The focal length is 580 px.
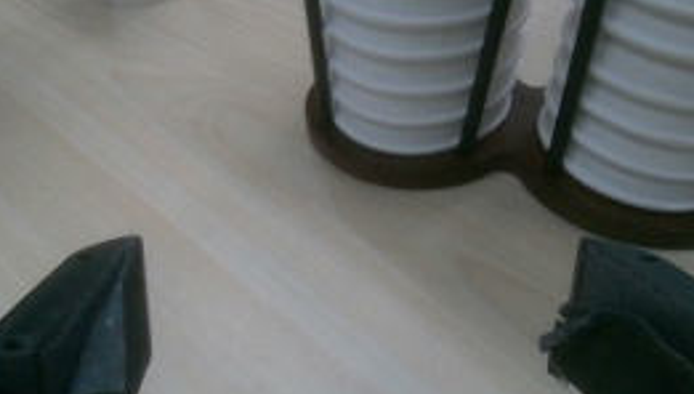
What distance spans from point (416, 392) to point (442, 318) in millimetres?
32

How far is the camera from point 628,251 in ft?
0.302

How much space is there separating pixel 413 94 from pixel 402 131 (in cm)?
2.1

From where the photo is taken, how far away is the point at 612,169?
0.227 metres

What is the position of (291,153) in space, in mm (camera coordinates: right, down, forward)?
(-28, -21, 288)

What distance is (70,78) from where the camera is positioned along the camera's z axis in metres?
0.352

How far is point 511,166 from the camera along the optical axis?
265mm

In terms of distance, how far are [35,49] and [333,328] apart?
304 millimetres

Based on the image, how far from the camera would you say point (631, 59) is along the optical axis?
0.199 metres

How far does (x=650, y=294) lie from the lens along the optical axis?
8.2 centimetres

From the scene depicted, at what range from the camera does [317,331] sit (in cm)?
21.2

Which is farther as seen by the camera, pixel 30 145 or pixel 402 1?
pixel 30 145

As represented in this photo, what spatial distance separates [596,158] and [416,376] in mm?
109

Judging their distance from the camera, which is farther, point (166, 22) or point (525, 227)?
point (166, 22)

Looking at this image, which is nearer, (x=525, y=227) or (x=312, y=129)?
(x=525, y=227)

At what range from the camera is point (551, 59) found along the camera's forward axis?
334mm

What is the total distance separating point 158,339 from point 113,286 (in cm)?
14.4

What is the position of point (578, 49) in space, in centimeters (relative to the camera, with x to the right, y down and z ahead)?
(7.9, -5.0, 20.8)

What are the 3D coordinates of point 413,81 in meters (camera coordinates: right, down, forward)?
(0.026, -0.046, 0.235)

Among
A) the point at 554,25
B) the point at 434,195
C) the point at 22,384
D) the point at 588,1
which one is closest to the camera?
the point at 22,384

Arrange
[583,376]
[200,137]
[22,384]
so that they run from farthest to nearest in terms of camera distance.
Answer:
[200,137] → [583,376] → [22,384]

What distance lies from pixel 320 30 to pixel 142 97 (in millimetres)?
139

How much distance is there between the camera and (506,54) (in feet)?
0.791
